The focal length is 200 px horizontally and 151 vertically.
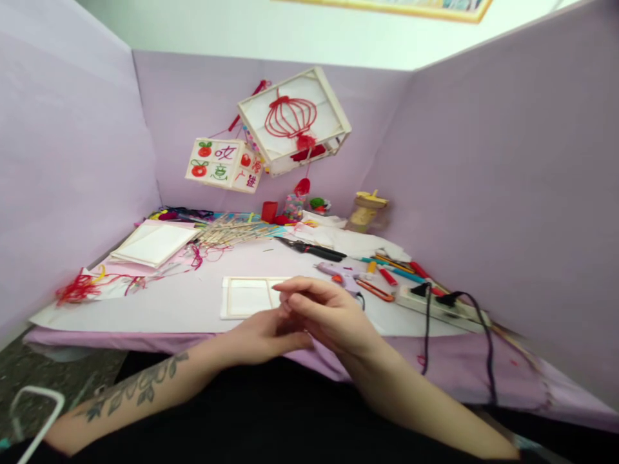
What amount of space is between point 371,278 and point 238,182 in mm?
460

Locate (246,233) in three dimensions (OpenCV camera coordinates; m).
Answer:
(-0.199, 0.005, 0.625)

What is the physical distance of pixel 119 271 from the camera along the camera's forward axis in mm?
352

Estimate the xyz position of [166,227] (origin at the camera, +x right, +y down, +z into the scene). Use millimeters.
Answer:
(-410, -19, 502)

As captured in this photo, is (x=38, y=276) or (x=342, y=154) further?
(x=342, y=154)

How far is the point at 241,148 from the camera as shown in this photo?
0.480 m

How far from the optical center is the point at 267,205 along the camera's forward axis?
2.374 ft

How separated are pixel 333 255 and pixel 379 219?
0.763ft

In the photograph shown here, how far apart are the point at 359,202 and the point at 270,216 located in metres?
0.291

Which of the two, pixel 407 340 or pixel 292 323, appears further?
pixel 407 340

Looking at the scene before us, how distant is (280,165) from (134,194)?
0.457 metres

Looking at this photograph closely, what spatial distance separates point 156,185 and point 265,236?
0.492 m

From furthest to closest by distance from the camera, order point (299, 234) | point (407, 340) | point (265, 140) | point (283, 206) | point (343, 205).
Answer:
point (343, 205) → point (283, 206) → point (299, 234) → point (265, 140) → point (407, 340)

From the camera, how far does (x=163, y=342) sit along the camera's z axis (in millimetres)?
263

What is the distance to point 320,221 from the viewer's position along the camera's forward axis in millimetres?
784

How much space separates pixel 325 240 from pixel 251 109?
50.5 centimetres

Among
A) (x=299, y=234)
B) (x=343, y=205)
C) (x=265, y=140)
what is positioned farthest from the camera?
(x=343, y=205)

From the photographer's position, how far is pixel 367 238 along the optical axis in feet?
2.289

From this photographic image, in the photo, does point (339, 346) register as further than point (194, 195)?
No

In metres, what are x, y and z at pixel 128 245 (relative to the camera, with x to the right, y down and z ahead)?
(-0.432, 0.043, 0.391)

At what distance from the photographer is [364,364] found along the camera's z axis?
0.235 metres

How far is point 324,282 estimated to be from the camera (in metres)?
0.246

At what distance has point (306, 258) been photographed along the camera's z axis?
0.554m
